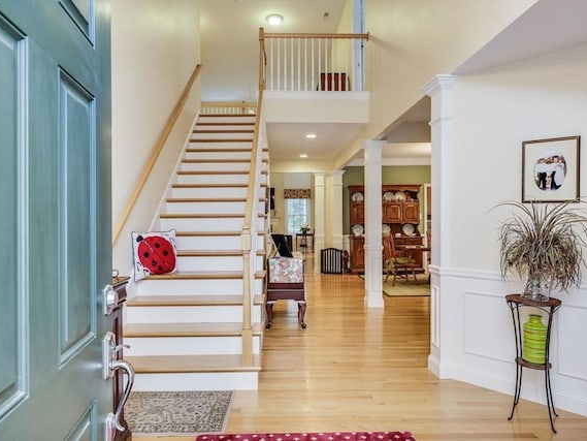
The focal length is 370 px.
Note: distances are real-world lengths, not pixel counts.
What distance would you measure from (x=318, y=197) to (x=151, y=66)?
5.72m

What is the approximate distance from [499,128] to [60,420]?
3.14 meters

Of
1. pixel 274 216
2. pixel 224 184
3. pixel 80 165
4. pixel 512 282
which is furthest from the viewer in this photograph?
pixel 274 216

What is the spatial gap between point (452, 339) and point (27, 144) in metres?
3.20

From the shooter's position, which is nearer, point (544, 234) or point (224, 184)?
point (544, 234)

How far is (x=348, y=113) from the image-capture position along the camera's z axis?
5237 millimetres

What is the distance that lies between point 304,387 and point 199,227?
83.1 inches

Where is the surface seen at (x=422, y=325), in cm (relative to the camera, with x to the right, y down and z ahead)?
(152, 124, 443)

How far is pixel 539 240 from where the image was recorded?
241 centimetres

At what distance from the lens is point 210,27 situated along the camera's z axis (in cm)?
764

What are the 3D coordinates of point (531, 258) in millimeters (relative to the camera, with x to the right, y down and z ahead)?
(1512, 242, 2401)

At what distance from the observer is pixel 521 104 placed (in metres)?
2.77

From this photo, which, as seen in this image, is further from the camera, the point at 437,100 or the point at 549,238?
the point at 437,100

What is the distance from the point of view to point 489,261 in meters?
2.89

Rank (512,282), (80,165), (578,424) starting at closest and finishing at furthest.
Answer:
(80,165)
(578,424)
(512,282)

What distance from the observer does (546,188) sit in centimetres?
267

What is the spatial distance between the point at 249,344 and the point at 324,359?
2.90 ft

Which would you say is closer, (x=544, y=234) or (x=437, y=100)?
(x=544, y=234)

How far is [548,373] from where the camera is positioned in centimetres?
248

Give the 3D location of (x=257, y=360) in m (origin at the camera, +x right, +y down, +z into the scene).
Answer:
(-0.27, 1.06, 2.80)

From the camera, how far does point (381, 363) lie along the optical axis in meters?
3.30

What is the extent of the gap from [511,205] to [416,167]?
6.42 m

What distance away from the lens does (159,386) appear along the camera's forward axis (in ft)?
8.90
